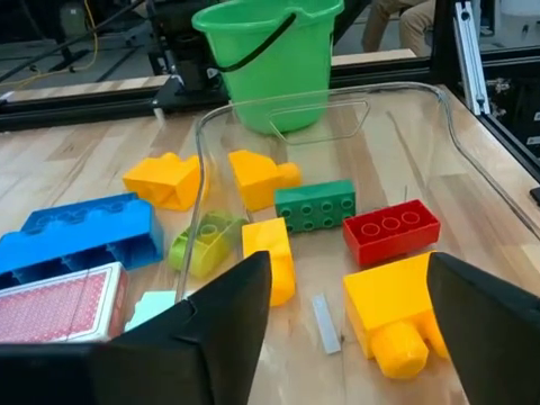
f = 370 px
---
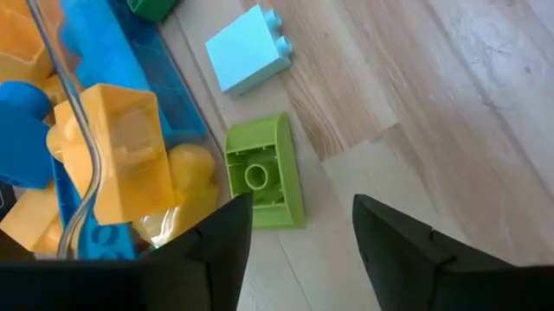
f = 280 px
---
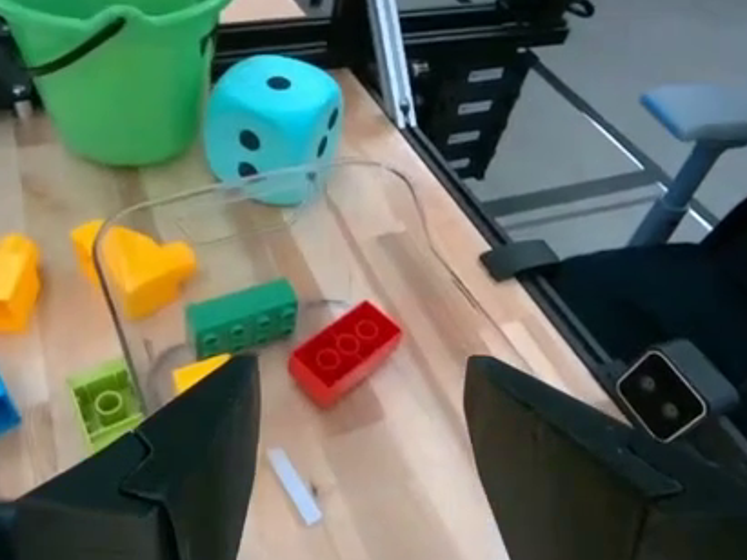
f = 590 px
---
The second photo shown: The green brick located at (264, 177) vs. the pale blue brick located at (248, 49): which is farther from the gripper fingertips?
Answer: the pale blue brick
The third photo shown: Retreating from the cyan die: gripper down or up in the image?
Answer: down
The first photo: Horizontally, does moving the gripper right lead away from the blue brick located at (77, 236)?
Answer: yes
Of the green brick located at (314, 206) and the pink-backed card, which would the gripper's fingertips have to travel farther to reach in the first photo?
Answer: the pink-backed card
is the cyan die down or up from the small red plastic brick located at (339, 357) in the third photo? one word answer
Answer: up
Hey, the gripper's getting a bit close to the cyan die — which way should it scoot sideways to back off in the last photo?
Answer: right
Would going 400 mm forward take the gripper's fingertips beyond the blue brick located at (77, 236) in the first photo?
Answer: yes
